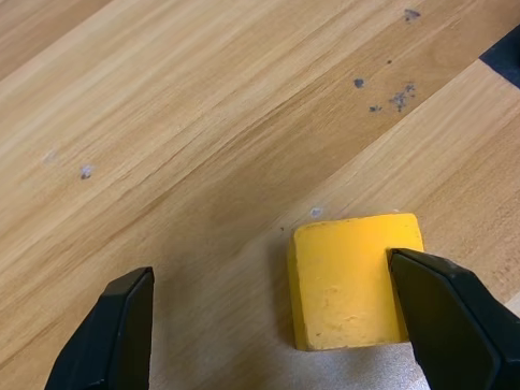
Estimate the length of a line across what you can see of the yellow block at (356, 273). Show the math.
Actual span ≈ 3.9 cm
Edge pixels: (351, 218), (363, 346)
Apparent span = √((363 − 351)² + (346 − 218)²) = 129 px
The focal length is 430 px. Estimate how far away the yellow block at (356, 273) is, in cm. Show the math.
Distance from the camera = focal length × actual span / apparent span = 430 × 3.9 / 129 = 13.0 cm
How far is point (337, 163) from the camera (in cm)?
18.2
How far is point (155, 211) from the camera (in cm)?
18.5
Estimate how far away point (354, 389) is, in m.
0.158
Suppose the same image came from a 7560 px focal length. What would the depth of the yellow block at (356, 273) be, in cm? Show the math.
Distance from the camera = focal length × actual span / apparent span = 7560 × 3.9 / 129 = 228.6 cm
